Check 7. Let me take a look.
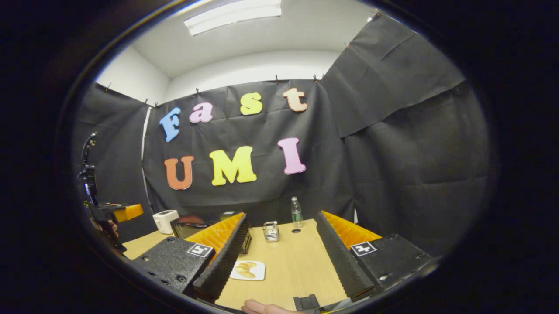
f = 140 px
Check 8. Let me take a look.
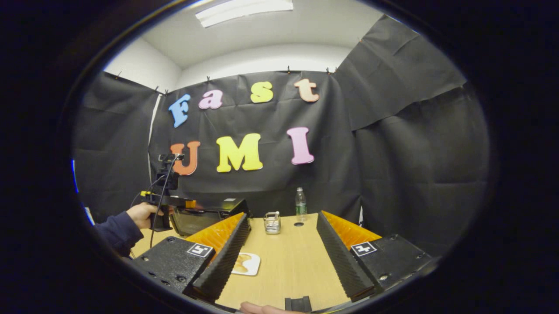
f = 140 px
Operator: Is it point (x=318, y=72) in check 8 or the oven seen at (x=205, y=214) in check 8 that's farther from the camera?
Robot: point (x=318, y=72) in check 8
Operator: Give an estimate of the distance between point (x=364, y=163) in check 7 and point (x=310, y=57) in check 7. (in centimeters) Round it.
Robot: 192
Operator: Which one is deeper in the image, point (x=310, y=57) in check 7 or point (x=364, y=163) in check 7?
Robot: point (x=310, y=57) in check 7
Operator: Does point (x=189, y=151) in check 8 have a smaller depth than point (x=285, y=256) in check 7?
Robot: no
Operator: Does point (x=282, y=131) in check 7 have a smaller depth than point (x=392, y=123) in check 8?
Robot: no
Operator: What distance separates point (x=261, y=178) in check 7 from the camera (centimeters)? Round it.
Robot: 104
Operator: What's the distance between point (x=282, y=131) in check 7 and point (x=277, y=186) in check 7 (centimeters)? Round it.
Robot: 50
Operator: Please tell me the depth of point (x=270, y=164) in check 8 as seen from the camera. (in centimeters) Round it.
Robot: 101
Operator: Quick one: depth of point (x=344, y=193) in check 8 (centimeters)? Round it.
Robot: 98
